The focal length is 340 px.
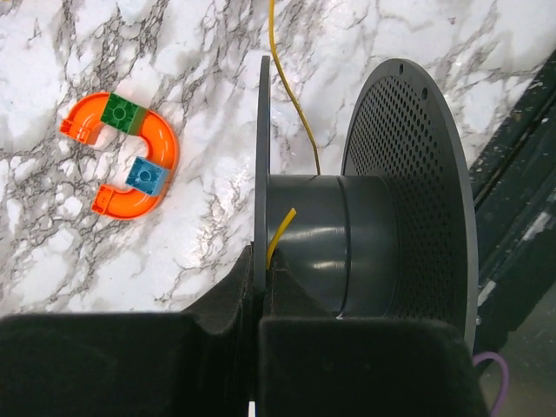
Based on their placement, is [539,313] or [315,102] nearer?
[315,102]

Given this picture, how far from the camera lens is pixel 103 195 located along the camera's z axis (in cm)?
37.6

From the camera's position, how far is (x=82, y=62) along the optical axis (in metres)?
0.372

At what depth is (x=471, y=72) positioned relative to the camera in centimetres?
36.3

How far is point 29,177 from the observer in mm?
392

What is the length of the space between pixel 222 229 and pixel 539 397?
0.434 meters

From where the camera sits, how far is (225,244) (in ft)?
1.301

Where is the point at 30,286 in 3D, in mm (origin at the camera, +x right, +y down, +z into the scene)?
(-304, 90, 410)

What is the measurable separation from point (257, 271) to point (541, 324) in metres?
0.442

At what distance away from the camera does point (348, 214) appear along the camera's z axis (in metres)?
0.159

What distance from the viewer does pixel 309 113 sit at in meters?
0.373

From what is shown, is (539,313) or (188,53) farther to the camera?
(539,313)

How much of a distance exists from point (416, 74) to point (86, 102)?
359 mm

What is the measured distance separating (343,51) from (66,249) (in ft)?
1.284

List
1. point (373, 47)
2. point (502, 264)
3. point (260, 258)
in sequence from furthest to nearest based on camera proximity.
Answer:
point (502, 264) → point (373, 47) → point (260, 258)

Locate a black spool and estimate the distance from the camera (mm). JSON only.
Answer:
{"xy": [347, 234], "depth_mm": 156}

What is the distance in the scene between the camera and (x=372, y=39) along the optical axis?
361mm

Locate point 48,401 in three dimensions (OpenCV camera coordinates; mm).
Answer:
(-20, 16, 29)
